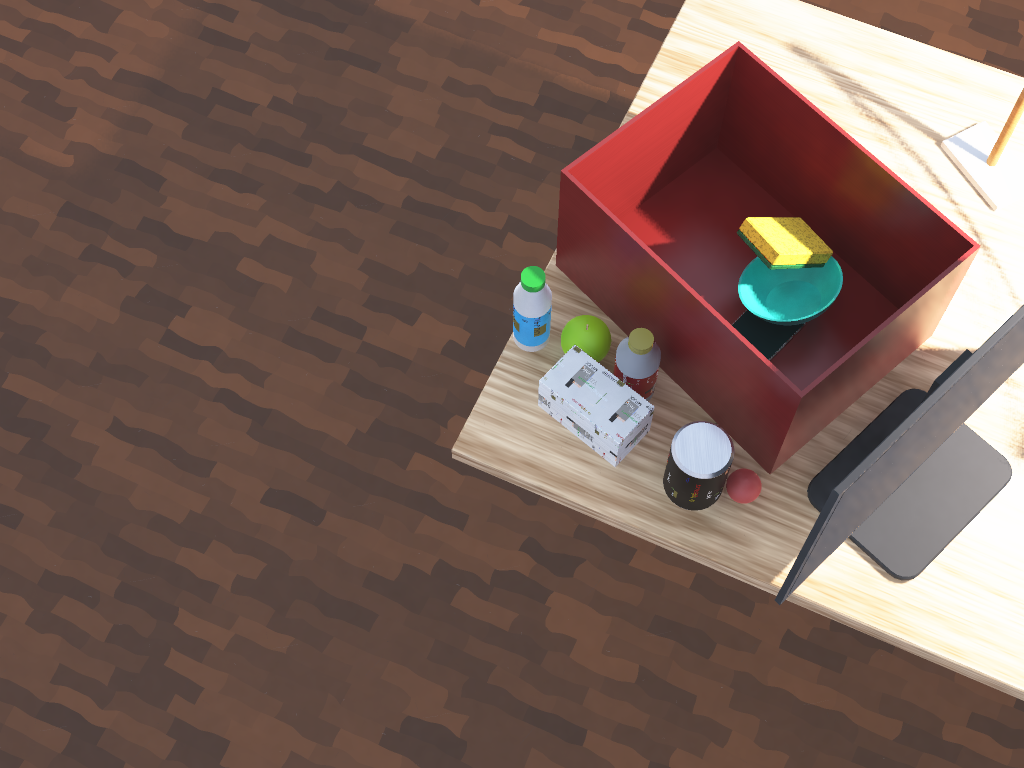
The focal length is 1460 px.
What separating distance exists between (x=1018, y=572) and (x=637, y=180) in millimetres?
684

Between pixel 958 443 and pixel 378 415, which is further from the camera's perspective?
pixel 378 415

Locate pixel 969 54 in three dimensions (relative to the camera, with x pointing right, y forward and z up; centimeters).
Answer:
(100.6, 320.2, 72.4)

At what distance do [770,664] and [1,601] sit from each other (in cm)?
139.3

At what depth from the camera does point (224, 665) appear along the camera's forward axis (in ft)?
8.510

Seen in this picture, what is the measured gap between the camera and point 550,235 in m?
2.993

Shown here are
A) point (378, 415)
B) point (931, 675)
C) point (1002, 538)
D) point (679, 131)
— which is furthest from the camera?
point (378, 415)

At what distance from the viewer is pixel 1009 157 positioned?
2.002 meters

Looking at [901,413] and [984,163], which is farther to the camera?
[984,163]

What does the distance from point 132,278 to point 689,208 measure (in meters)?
1.398

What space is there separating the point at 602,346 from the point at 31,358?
1478 mm

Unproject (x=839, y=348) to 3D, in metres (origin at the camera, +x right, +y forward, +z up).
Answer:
(0.424, 1.884, 0.046)

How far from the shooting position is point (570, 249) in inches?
73.62

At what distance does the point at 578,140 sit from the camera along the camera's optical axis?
10.166ft

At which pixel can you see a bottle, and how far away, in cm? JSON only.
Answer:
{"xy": [638, 362], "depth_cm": 175.9}

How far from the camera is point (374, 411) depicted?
2.816m

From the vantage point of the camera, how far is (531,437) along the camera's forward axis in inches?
72.09

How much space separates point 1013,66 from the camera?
318.7 centimetres

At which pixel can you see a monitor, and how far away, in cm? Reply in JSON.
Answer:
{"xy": [932, 488], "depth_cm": 179.0}
